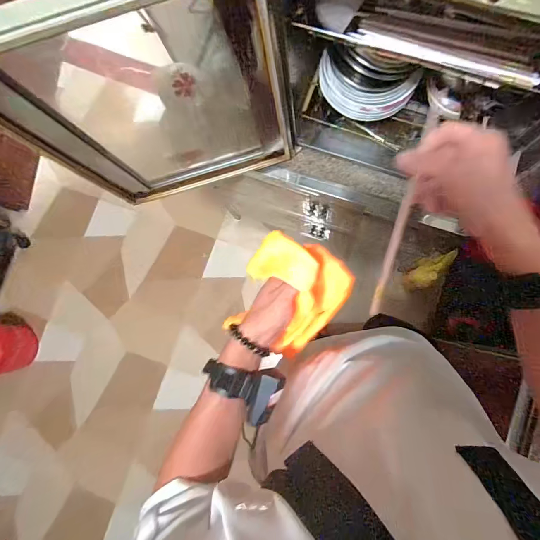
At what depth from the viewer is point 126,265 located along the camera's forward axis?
1.559 m

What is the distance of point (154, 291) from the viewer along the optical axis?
159.9 centimetres

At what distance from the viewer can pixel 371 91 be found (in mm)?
612

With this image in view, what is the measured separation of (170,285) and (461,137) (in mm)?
1462

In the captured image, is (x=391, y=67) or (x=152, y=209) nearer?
(x=391, y=67)

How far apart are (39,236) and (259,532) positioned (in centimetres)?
171.8

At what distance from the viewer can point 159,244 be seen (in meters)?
1.550

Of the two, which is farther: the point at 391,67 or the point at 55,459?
the point at 55,459

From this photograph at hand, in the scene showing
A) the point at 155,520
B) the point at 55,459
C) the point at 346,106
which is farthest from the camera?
the point at 55,459

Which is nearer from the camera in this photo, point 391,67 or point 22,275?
point 391,67

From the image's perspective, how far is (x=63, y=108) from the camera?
1.768m

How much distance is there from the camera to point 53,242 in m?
1.584

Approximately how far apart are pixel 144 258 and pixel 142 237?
0.099m

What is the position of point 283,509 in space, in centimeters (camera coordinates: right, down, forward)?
(1.1, 17.6, 23.9)

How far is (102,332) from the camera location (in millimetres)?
1550

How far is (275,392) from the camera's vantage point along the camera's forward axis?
1.335 ft

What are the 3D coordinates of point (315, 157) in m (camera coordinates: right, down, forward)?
(0.118, -0.285, 0.818)

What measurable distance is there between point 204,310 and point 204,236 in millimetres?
359

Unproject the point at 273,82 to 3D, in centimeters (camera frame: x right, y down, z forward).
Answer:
(0.7, -30.7, 53.7)

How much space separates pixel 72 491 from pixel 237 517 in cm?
167.6

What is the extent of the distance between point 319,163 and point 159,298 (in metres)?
1.096

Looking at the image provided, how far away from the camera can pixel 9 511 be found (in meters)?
1.376

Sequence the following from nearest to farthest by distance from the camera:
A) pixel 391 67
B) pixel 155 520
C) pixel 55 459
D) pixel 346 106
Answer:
pixel 155 520 < pixel 391 67 < pixel 346 106 < pixel 55 459
